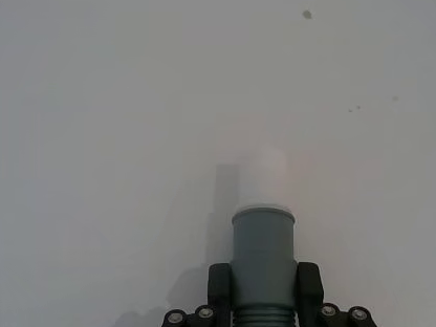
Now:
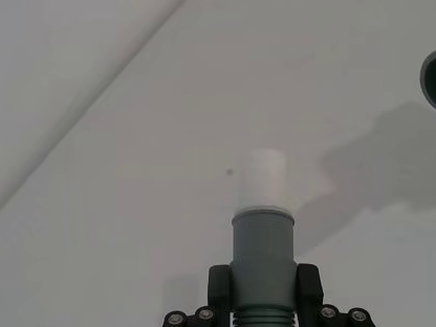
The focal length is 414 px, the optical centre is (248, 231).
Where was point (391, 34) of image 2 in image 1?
out of view
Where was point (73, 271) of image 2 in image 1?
[50, 62]
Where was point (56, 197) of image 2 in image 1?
out of view
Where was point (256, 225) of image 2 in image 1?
moved
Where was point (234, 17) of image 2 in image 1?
out of view
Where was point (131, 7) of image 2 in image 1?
out of view
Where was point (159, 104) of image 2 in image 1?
out of view
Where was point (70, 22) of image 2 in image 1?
out of view
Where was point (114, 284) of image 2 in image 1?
[104, 100]
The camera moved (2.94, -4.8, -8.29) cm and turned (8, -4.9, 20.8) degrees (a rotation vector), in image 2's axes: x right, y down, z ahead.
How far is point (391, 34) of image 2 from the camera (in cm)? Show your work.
In image 1: out of view, so can't triangulate
Depth by eye ≈ 41.5 cm
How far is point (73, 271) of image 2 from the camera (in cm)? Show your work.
In image 1: (50, 62)
Lens distortion: small
With the camera's turn undone = (50, 62) rotated by (-8, 4.9, -20.8) degrees = (64, 198)
Parallax in y = 198 - 271 = -73 px
Pixels from centre = 198 - 231 = -33 px
Depth = (focal length · move down - pixels from centre · move ahead) / parallax = (414 · (-4.8) - (-33) · (-8.29)) / (-73) = (-1987.2 - 273.57) / (-73) = -2260.77 / (-73) = 31.0 cm
